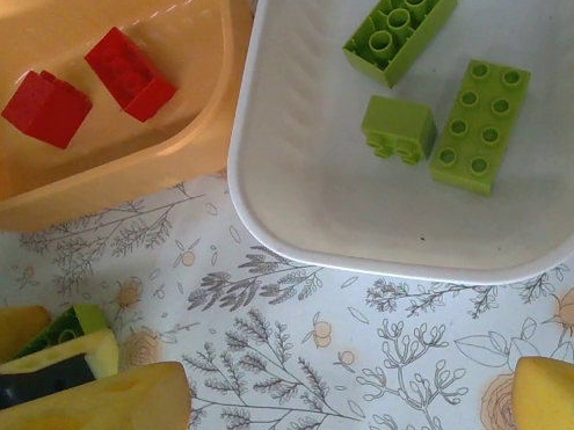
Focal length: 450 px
Suppose a camera move to centre the red lego @ (135,82) is too small. Which side of centre will the red lego @ (135,82) still be on, left or right? left
To slide the red lego @ (135,82) away from the centre of the photo, which side of it should I push, left or right? right
